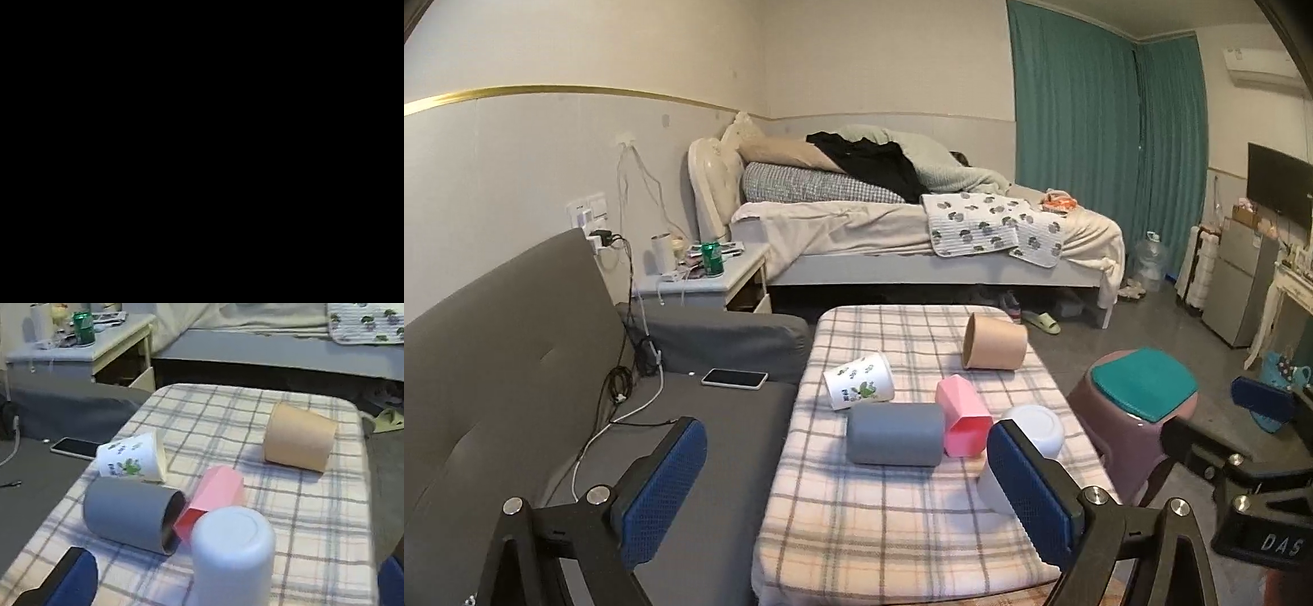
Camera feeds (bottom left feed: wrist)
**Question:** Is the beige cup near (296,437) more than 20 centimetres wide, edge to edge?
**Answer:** No

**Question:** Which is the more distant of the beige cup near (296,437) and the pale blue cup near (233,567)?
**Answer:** beige cup

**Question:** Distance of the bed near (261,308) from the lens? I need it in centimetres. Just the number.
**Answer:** 143.1

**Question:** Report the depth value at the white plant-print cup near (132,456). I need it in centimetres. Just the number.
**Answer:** 45.9

